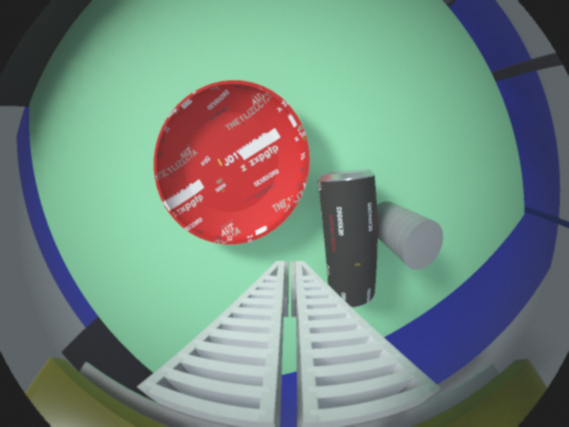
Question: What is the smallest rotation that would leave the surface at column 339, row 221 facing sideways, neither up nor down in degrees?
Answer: 55

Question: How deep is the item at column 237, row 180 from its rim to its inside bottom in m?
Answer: 0.019

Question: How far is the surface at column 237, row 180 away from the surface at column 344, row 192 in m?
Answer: 0.109

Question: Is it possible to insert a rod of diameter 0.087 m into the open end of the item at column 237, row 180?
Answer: Yes

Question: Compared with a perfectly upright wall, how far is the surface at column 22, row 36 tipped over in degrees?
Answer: 0

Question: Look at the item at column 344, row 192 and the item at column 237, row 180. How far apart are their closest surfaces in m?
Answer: 0.009

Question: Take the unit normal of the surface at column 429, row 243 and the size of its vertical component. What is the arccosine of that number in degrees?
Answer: 0

